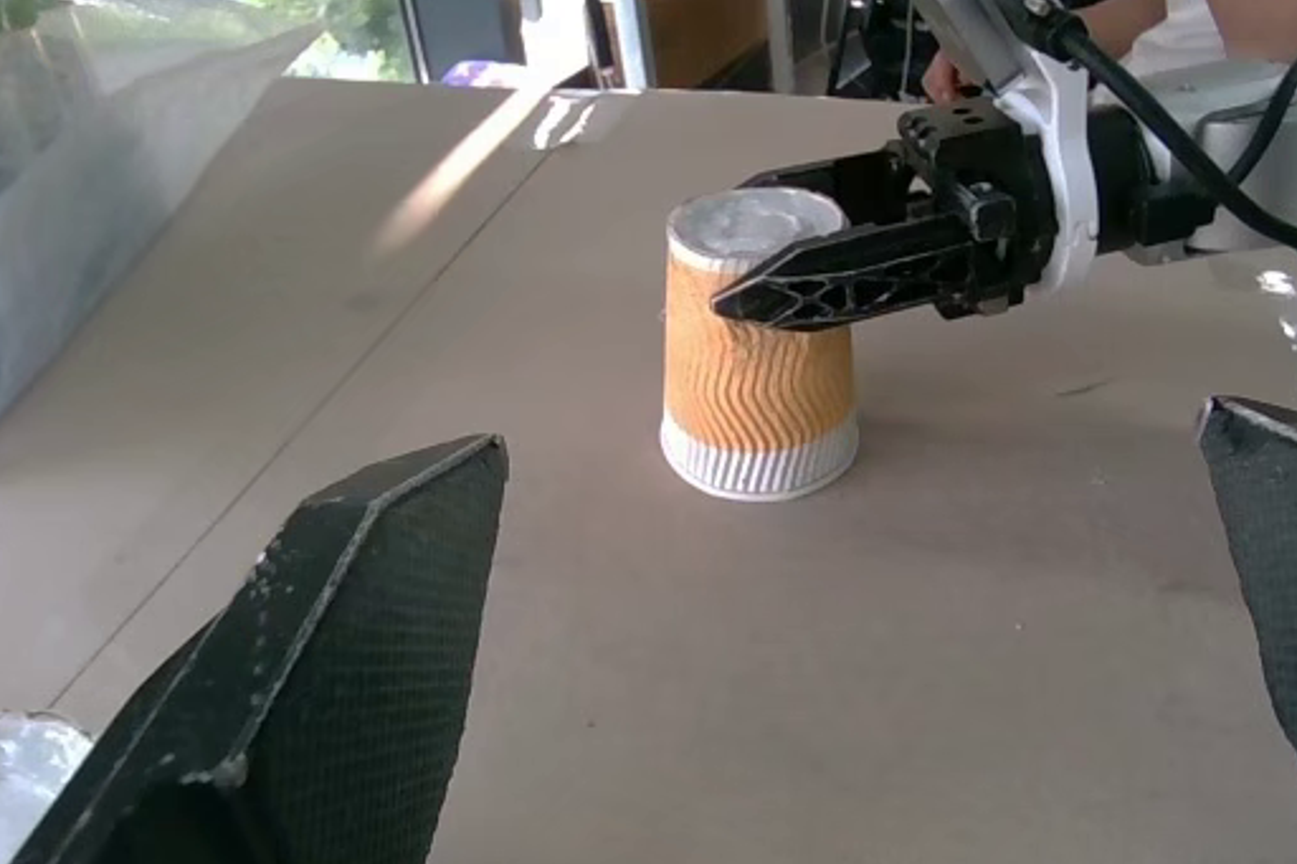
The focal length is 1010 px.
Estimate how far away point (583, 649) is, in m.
0.282
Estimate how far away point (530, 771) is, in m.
0.249
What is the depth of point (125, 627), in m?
0.291
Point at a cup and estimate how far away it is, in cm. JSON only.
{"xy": [758, 421], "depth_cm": 32.2}
